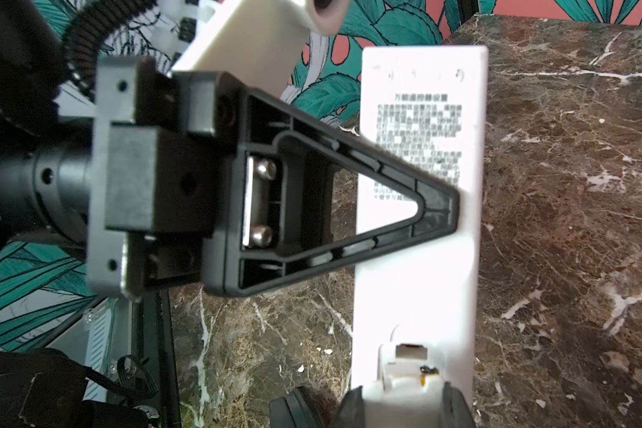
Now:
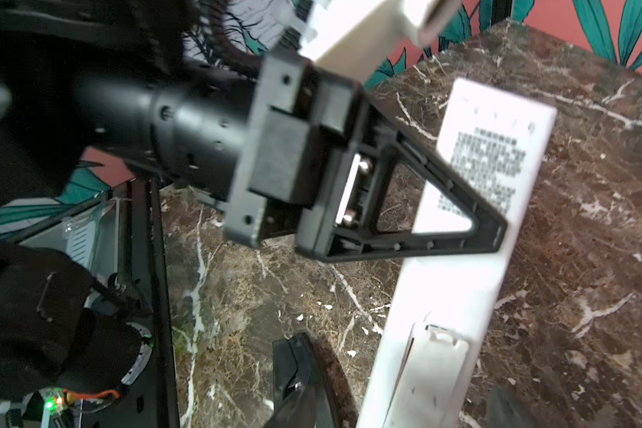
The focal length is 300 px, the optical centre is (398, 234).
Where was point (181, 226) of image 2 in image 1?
[186, 296]
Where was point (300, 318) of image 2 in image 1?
[301, 369]
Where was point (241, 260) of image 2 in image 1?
[241, 318]
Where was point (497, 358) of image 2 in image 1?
[519, 378]
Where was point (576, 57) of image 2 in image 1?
[554, 29]
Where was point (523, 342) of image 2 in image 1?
[546, 353]
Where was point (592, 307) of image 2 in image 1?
[623, 294]
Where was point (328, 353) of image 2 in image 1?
[332, 404]
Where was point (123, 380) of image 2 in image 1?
out of view
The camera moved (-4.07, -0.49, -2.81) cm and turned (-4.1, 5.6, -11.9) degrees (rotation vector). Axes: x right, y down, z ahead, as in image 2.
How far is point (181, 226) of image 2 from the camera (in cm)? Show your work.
In image 1: (186, 296)
Lens distortion: small
With the camera's turn undone = (186, 296) rotated by (4.1, -5.6, 11.9) degrees = (134, 227)
Shift in x = 134 - 181 = -47 px
Pixels from centre = 134 - 398 = -264 px
Depth = (focal length * move right - pixels from centre * move ahead) / shift = (300 * (-4.07) - (-264) * (-2.81)) / (-47) = (-1221 - 741.84) / (-47) = -1962.84 / (-47) = 41.8 cm
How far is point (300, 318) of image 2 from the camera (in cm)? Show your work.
In image 1: (301, 369)
Lens distortion: small, but non-square pixels can throw off triangulation
Estimated depth ≈ 31.5 cm
